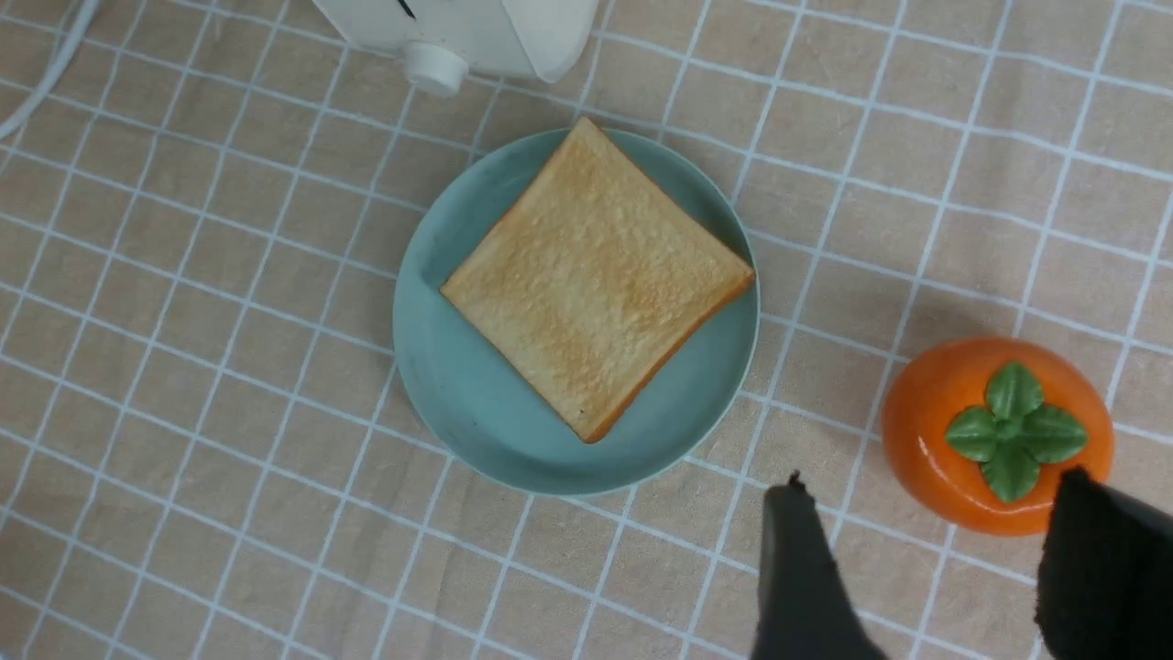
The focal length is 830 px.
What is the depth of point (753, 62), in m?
0.433
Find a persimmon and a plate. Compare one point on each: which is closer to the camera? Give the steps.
Persimmon: at (994, 432), depth ≈ 33.3 cm
Plate: at (440, 384), depth ≈ 43.2 cm
Depths: 33.3 < 43.2
Closer: persimmon
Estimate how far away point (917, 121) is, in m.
0.412
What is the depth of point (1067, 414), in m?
0.326
